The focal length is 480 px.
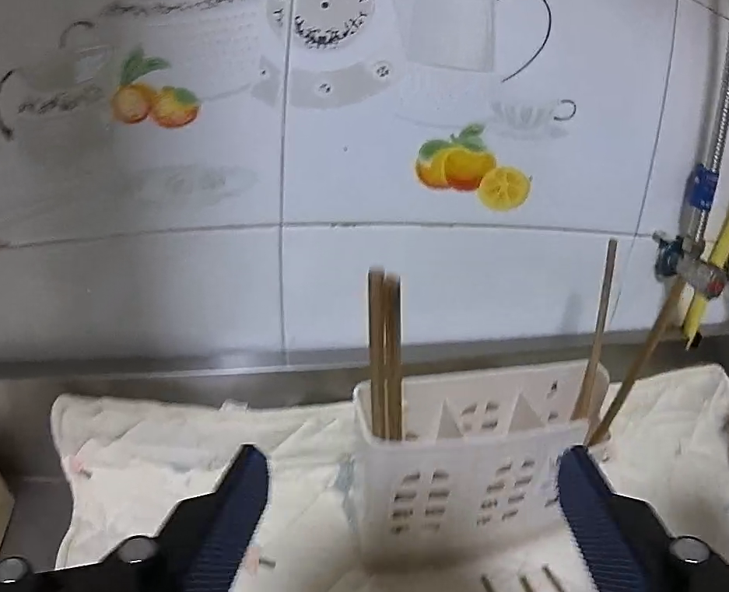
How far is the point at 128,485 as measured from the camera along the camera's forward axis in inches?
13.80

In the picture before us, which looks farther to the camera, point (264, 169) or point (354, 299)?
point (354, 299)

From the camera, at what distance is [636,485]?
0.396 metres

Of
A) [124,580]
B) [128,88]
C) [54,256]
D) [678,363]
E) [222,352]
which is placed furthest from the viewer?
[678,363]

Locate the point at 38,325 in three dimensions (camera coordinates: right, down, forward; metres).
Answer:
(-0.283, 0.020, 0.344)

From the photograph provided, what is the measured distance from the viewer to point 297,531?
35.3 cm

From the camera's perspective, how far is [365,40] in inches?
11.85

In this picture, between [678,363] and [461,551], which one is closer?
[461,551]

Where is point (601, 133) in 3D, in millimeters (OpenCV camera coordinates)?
(198, -143, 358)

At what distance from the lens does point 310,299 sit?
38.3cm

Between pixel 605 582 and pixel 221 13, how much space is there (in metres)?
0.353

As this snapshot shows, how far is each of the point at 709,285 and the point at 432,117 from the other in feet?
0.974

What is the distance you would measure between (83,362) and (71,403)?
4.6 centimetres

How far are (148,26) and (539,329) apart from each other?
42.2 centimetres

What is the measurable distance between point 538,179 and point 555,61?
101 mm

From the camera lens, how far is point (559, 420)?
1.174ft

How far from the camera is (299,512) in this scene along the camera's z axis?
370 mm

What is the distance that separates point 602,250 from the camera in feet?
1.349

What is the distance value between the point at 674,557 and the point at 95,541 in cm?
39.2

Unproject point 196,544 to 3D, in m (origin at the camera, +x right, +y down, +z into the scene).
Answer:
(-0.032, 0.044, 0.075)

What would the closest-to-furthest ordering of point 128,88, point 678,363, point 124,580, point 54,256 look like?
1. point 124,580
2. point 128,88
3. point 54,256
4. point 678,363

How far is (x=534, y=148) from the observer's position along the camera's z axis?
0.357 m
